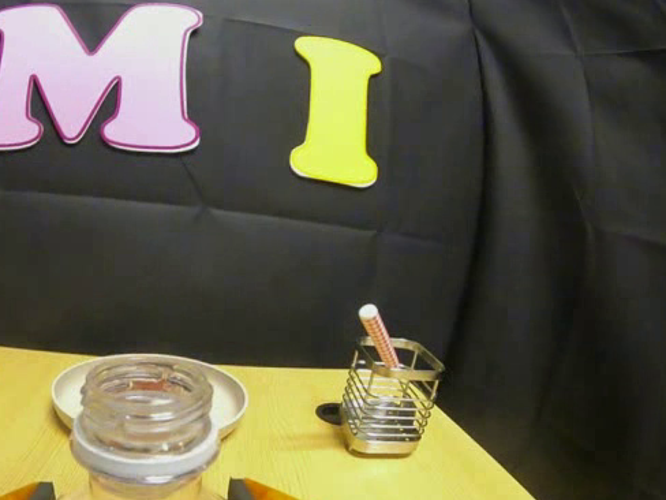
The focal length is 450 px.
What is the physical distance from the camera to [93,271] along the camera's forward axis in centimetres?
56.3

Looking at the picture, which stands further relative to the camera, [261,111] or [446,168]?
[446,168]

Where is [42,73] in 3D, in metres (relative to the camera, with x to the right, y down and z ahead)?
(-0.388, -0.323, 0.515)

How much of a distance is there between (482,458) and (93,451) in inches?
17.90

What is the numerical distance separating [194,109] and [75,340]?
434 mm

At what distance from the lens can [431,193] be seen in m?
0.778

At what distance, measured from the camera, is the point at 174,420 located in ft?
0.266

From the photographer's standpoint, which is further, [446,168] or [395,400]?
[446,168]

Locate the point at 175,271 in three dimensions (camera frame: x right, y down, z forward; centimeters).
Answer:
(-22.4, 3.4, 61.0)

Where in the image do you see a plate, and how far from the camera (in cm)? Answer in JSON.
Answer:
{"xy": [225, 391], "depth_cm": 44.6}

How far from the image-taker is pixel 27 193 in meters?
0.519

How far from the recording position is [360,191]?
72.1 cm

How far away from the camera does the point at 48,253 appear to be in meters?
0.535

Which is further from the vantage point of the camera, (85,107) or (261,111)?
(261,111)

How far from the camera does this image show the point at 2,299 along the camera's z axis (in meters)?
0.509

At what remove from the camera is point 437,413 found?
21.02 inches

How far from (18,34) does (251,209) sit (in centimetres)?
48.8

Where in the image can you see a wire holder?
(389, 396)

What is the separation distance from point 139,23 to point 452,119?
22.04 inches
